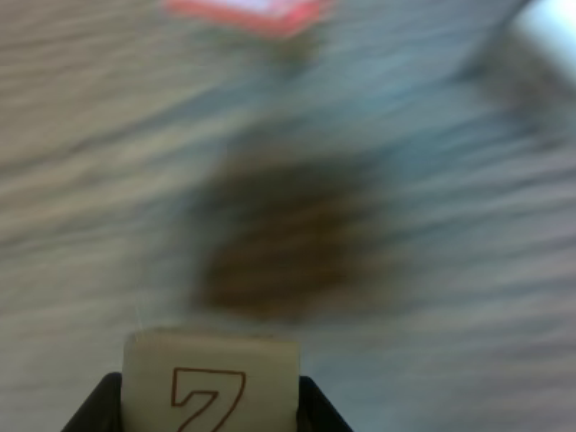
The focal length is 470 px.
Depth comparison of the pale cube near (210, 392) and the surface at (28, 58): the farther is the surface at (28, 58).
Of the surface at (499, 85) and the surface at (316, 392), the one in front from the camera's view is the surface at (316, 392).
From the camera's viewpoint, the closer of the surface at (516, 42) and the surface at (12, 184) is the surface at (516, 42).
